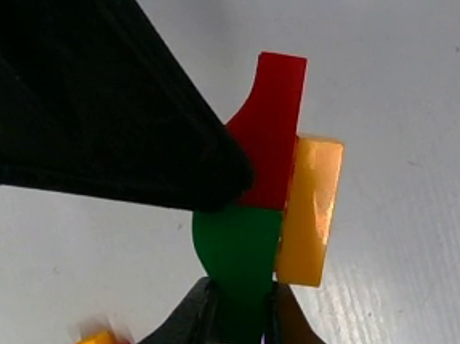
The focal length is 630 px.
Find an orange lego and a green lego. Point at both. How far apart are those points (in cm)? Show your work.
Orange lego: pixel (308, 212), depth ≈ 13.2 cm
Green lego: pixel (234, 250), depth ≈ 13.3 cm
Offset across the image ≈ 1.8 cm
Depth offset = 13.3 − 13.2 = 0.1 cm
Distance = √(offset across the image² + depth offset²) = √(1.8² + 0.1²) = 1.8 cm
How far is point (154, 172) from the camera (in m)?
0.12
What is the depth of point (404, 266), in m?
0.27
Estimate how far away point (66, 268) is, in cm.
30.0
